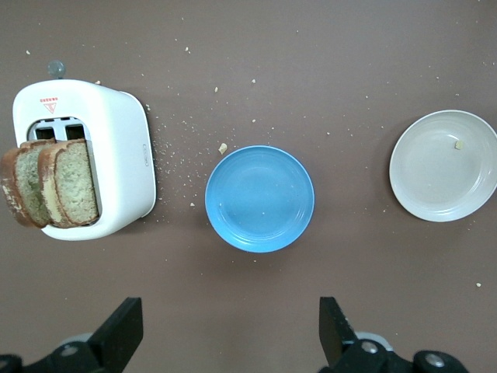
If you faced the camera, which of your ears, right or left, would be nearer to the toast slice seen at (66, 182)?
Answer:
right
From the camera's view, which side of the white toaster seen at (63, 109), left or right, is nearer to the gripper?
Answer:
right
